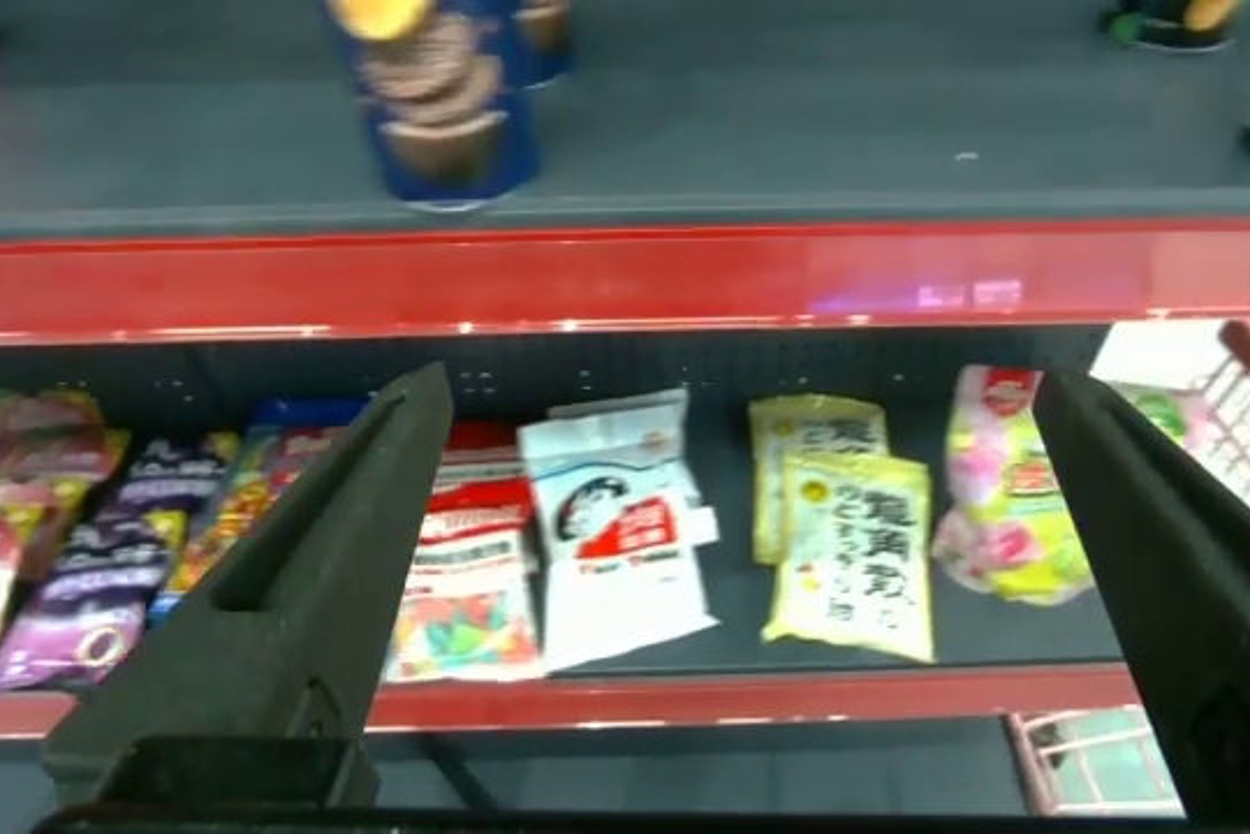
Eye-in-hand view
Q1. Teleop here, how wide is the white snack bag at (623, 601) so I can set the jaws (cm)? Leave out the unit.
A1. 12

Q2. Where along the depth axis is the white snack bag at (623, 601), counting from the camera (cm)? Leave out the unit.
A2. 61

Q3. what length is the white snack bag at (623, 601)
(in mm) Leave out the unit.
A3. 207

